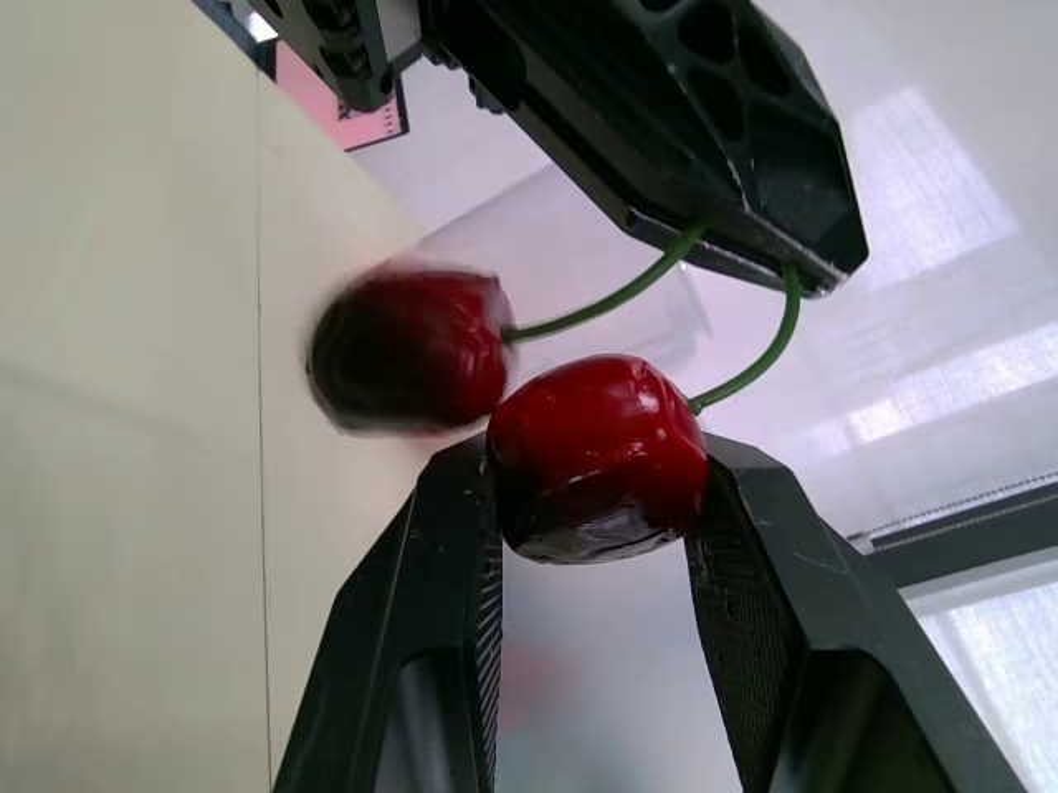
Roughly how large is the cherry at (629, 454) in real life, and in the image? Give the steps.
True span ≈ 2.8 cm
Opposite edges: (494, 477), (705, 442)
Span in pixels = √((705 - 494)² + (477 - 442)²) = 214 px
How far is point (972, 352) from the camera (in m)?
0.632
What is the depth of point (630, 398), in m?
0.077
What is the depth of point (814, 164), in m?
0.081
